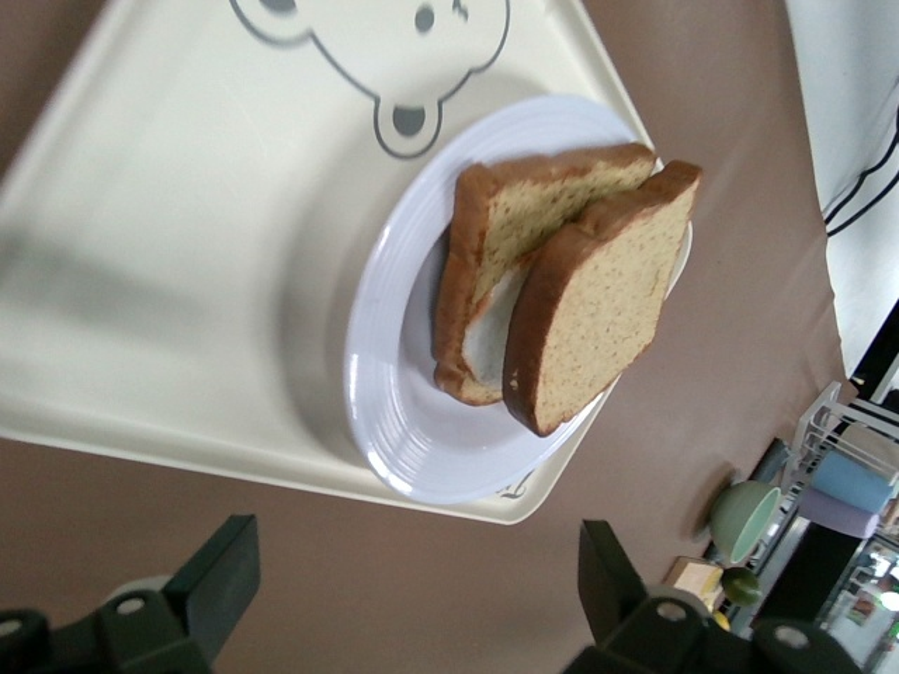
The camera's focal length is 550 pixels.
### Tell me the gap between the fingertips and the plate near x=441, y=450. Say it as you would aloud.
sixteen centimetres

